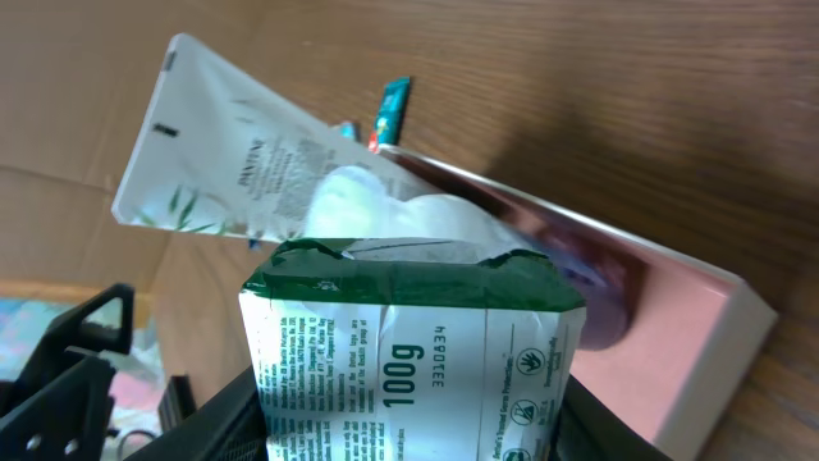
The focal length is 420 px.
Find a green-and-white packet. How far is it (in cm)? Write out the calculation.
Pixel: (413, 332)
Opposite edges: (251, 350), (573, 350)
Span in pixels = 573 - 251 = 322 px
Real span ≈ 5.0 cm
Distance from the camera = focal length × real span / span in pixels = 420 × 5.0 / 322 = 6.5 cm
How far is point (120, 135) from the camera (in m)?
0.776
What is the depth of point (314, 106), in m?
0.537
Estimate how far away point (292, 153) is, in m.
0.182
